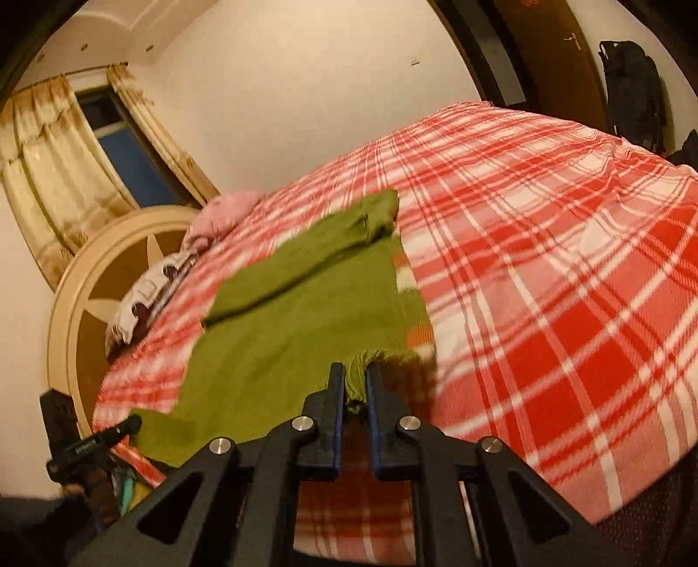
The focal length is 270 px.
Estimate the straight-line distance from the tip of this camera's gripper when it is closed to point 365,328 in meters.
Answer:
0.14

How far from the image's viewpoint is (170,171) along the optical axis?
153.4 centimetres

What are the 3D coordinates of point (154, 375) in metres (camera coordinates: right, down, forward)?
(-0.480, 0.186, 0.502)

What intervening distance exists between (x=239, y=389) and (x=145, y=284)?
977 mm

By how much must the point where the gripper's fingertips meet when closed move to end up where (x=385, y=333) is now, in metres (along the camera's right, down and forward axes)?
(0.030, -0.004, 0.119)

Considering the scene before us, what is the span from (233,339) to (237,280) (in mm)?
216

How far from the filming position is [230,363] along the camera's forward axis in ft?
1.16

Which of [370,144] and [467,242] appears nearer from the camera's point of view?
[467,242]

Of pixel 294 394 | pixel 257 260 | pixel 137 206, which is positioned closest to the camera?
pixel 294 394

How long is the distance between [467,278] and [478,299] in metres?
0.04

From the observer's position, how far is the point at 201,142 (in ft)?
5.78

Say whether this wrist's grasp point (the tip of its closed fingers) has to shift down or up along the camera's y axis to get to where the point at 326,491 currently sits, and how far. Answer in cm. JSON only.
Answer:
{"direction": "down", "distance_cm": 11.4}

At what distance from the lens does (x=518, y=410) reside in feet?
0.42

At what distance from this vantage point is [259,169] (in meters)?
2.00

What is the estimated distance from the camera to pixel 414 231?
363 mm

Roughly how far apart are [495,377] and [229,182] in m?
2.44

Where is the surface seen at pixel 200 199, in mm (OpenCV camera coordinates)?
(-1147, -758, 1687)

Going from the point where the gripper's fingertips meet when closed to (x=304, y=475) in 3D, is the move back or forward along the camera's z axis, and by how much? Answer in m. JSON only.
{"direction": "back", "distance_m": 0.062}

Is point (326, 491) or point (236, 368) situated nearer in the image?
point (326, 491)

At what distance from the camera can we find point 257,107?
168.6 cm

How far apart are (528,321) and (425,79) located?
7.922 feet

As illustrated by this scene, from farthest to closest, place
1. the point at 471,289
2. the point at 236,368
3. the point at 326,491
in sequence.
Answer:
1. the point at 236,368
2. the point at 471,289
3. the point at 326,491

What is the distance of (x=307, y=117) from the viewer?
5.903 feet

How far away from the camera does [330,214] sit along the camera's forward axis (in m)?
0.56

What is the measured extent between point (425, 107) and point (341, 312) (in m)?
2.30

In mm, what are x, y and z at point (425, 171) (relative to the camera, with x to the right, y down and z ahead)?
(162, -280, 525)
